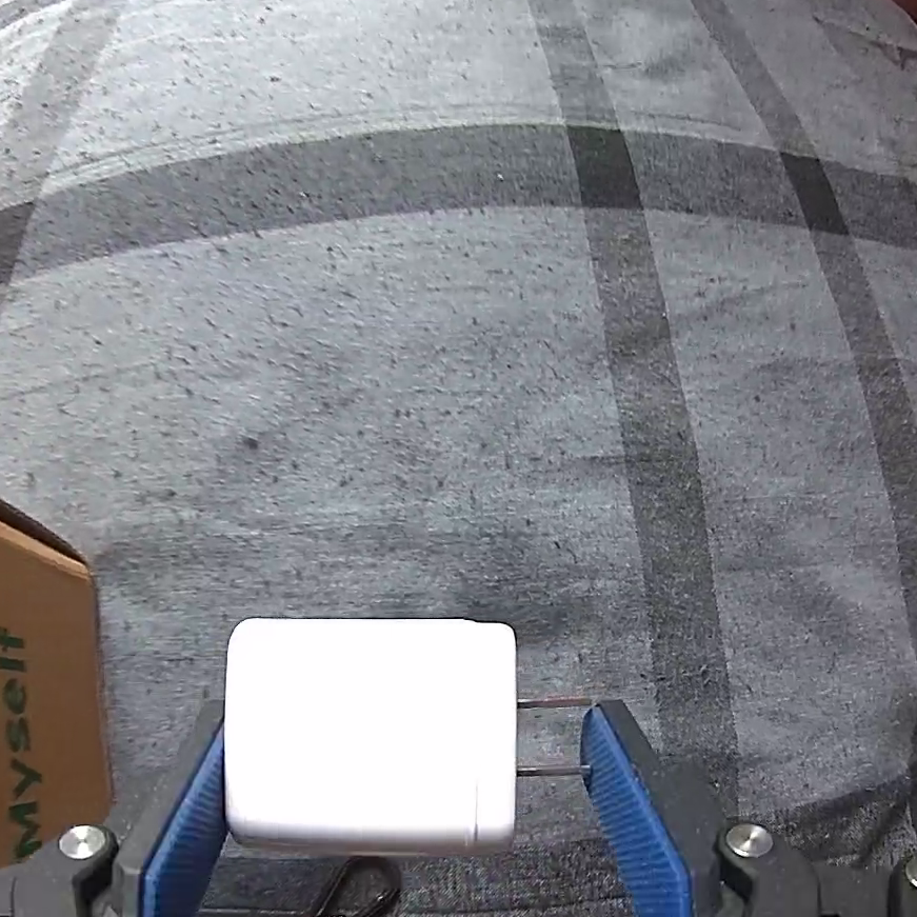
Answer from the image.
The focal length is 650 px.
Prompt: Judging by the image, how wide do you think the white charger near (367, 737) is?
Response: ~47 mm

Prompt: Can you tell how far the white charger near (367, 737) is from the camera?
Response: ~99 mm

